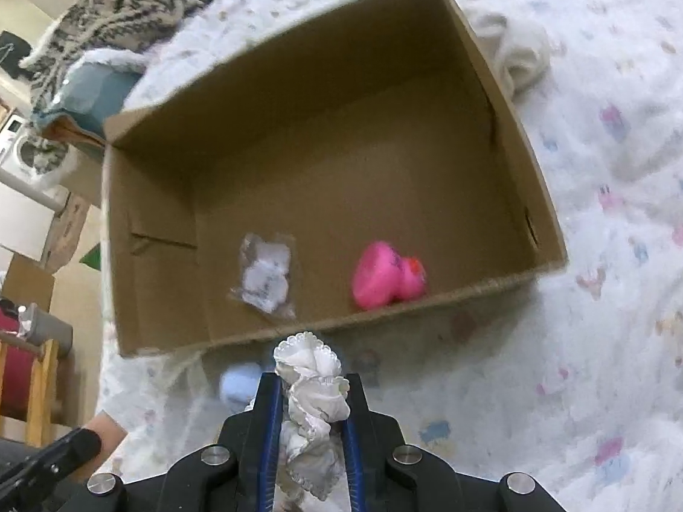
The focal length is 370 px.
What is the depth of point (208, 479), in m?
0.068
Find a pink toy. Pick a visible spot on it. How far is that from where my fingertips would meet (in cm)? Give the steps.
Where the fingertips would meet: pixel (314, 395), depth ≈ 12.9 cm
Pink toy: pixel (382, 278), depth ≈ 22.7 cm
Ahead = object depth - fingertip depth = 22.7 - 12.9 = 9.8 cm
Right of the fingertips ≈ 4.3 cm
Down from the fingertips ≈ -4.5 cm
Distance = √(ahead² + right² + down²) = √(9.8² + 4.3² + (-4.5)²) = 11.6 cm
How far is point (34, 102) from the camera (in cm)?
73.1
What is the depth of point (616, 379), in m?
0.149
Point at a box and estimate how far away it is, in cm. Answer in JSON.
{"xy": [369, 122], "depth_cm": 27.5}
